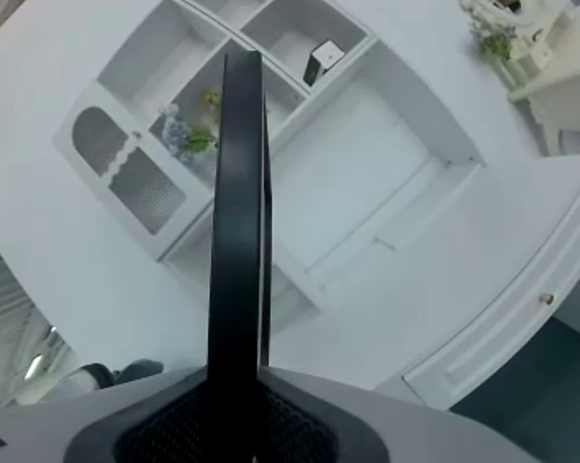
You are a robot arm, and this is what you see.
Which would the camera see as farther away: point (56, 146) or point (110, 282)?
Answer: Point (110, 282)
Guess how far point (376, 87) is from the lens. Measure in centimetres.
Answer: 87 centimeters
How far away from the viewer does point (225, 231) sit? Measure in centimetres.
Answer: 9 centimeters
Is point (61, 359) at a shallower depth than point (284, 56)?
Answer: No
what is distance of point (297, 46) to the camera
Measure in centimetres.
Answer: 86 centimeters
